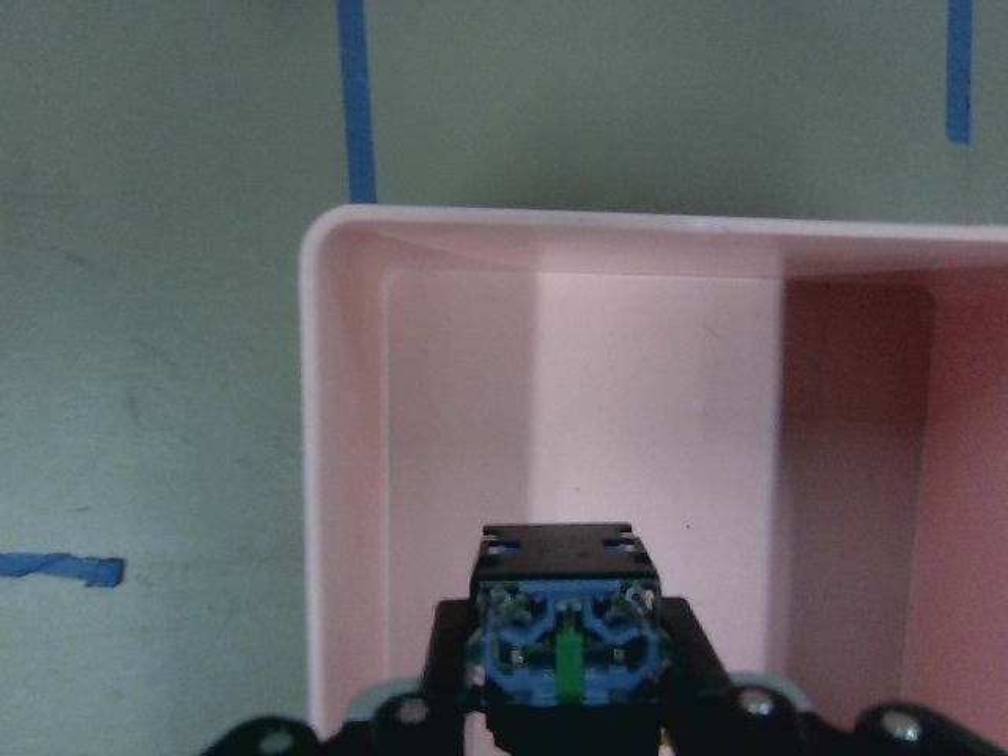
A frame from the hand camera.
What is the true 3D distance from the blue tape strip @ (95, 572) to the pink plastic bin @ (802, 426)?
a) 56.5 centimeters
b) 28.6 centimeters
b) 28.6 centimeters
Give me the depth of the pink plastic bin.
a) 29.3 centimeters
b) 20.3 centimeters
a) 29.3 centimeters
